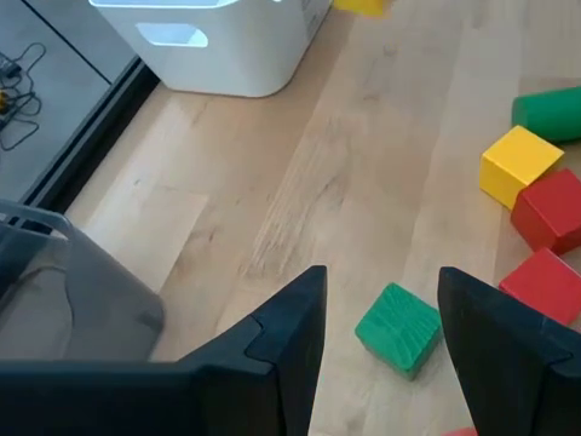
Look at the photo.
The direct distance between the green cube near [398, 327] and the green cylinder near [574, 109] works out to sixteen centimetres.
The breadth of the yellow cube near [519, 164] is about four centimetres.
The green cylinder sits twenty-two centimetres from the camera.
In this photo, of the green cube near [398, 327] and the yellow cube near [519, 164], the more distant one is the yellow cube.
